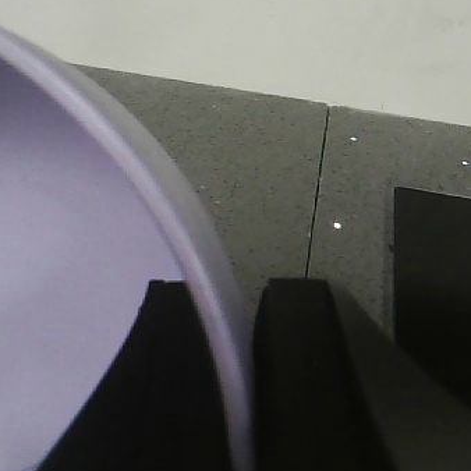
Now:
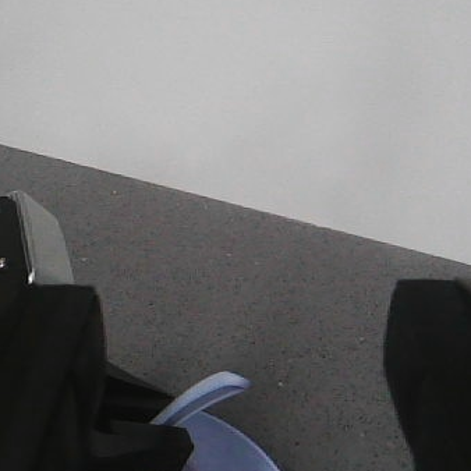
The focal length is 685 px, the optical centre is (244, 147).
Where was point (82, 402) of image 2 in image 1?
on the gripper
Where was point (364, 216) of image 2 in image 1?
[94, 46]
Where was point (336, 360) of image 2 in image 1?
hidden
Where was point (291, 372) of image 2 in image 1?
hidden
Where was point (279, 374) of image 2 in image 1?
hidden
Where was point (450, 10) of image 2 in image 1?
out of view
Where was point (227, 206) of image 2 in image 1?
out of view
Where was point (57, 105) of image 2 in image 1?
out of view
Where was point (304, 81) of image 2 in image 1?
out of view
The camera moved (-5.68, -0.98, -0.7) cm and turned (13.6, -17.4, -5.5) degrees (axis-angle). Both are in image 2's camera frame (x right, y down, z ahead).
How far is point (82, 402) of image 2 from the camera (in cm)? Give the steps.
In image 1: it moves with the camera, so can't triangulate
Depth: about 9.2 cm
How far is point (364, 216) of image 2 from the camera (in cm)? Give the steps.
In image 1: (94, 46)
Lens distortion: small
Corrected for the turn = (94, 46) rotated by (-13.6, 17.4, 5.5) degrees = (308, 207)
Shift in x = 308 - 364 = -56 px
Pixels from centre = 308 - 244 = 64 px
Depth = (focal length * move right - pixels from centre * move ahead) / shift = (685 * (-5.68) - 64 * (-0.7)) / (-56) = (-3890.8 - (-44.8)) / (-56) = -3846 / (-56) = 68.7 cm
